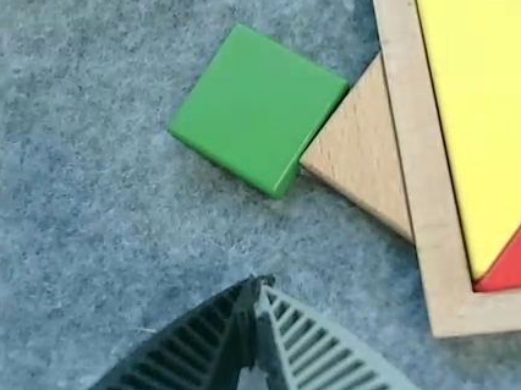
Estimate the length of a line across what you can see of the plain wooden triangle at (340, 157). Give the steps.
Real span: about 2.3 cm
Opposite edges: (301, 164), (397, 148)
Apparent span = sqrt((397 - 301)^2 + (164 - 148)^2) = 97 px
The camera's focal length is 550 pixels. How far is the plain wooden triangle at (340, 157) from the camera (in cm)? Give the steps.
Distance from the camera = focal length * real span / apparent span = 550 * 2.3 / 97 = 13.0 cm
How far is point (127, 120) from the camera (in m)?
0.16
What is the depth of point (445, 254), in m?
0.12
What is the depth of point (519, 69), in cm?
12.5
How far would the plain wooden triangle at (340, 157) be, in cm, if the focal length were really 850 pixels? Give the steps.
Distance from the camera = focal length * real span / apparent span = 850 * 2.3 / 97 = 20.2 cm
